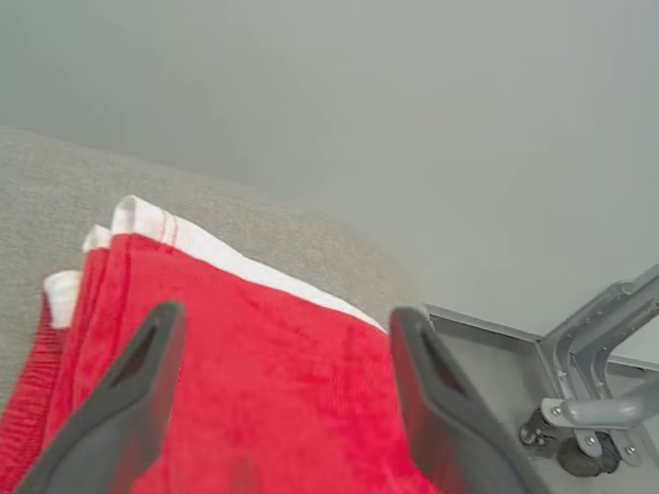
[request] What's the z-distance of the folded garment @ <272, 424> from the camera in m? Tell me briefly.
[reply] Roughly 0.189 m.
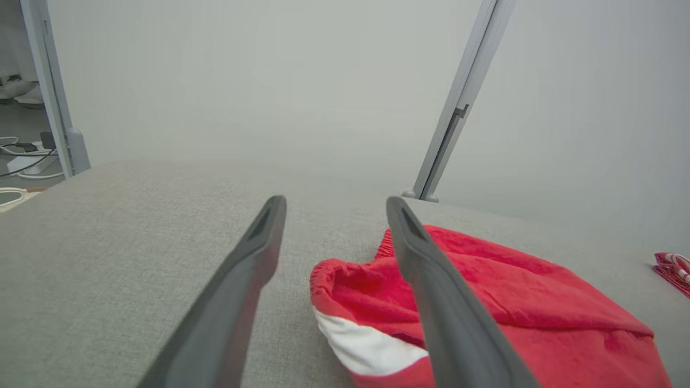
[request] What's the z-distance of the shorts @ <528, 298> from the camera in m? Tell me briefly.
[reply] Roughly 0.212 m.
